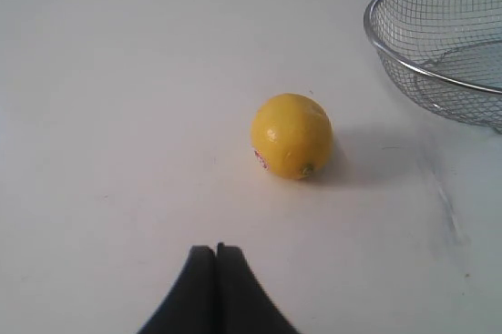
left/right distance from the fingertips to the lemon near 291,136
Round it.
Something like 5 cm right.
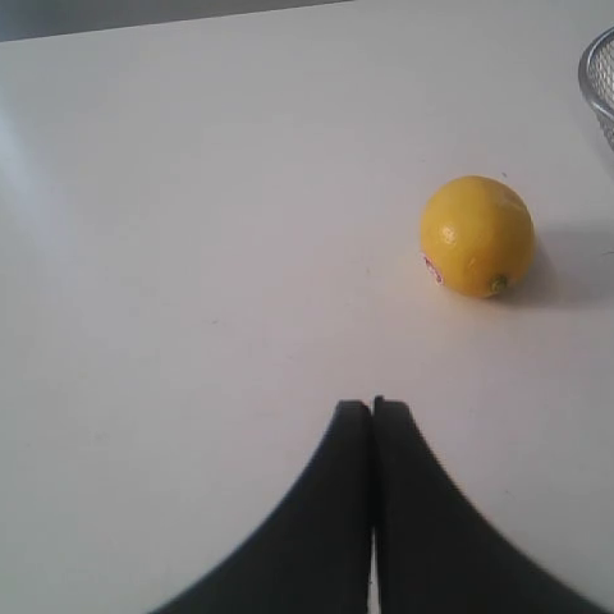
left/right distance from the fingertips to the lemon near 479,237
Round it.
Something like 5 cm right.
